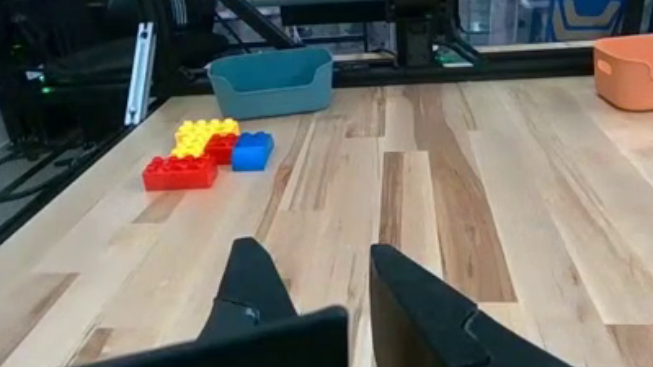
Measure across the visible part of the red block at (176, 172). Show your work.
Physical span ≈ 6.9 cm
Edges: (142, 174), (216, 171)
Span in the image = sqrt((216 - 142)^2 + (174 - 171)^2) = 74 px
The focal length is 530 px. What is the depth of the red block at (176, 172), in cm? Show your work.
Distance = focal length * physical span / span in the image = 530 * 6.9 / 74 = 49.4 cm
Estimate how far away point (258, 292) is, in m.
0.08
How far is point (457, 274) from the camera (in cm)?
35.4
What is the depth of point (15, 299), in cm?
37.2
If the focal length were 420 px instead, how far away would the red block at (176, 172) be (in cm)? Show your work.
Distance = focal length * physical span / span in the image = 420 * 6.9 / 74 = 39.2 cm
